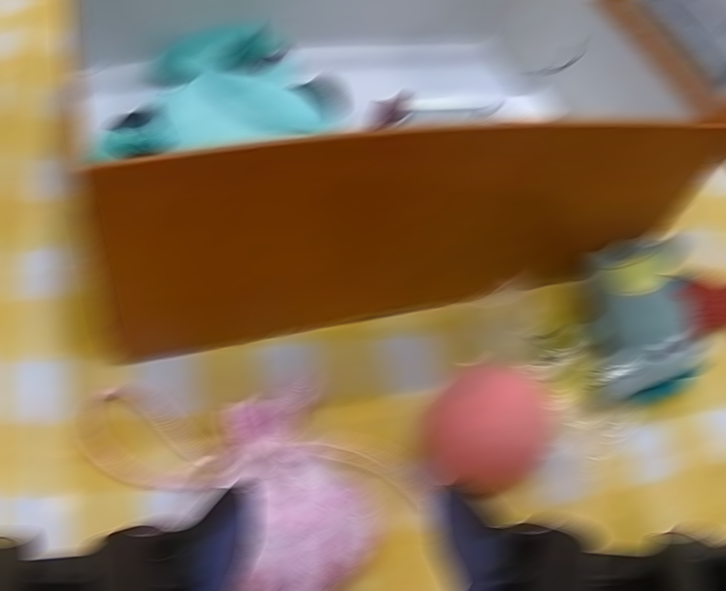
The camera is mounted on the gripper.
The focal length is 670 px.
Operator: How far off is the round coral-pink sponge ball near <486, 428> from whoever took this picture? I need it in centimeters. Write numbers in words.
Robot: Twenty-five centimetres
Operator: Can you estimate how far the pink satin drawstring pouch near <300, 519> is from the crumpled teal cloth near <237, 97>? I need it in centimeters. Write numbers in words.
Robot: Twenty-one centimetres
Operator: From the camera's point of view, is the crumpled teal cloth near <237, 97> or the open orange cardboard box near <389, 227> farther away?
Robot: The crumpled teal cloth
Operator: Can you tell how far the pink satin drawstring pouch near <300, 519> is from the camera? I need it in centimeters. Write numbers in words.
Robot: Twenty-three centimetres
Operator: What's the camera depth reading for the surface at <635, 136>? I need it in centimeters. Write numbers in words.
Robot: Twenty-six centimetres
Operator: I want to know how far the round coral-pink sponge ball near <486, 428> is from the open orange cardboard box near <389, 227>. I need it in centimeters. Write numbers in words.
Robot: Nine centimetres
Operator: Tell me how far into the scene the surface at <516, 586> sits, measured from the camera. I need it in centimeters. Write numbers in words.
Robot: Ten centimetres
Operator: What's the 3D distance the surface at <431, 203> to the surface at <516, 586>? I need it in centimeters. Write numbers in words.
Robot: Eighteen centimetres
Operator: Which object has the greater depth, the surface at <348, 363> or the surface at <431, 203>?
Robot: The surface at <348, 363>
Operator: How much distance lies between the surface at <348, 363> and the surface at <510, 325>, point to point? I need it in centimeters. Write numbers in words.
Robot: Nine centimetres
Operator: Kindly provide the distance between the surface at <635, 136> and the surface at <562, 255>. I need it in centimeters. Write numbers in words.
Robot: Eight centimetres
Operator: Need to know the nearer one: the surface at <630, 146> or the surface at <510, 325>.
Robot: The surface at <630, 146>
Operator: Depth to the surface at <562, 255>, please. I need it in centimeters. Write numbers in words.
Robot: Thirty-three centimetres
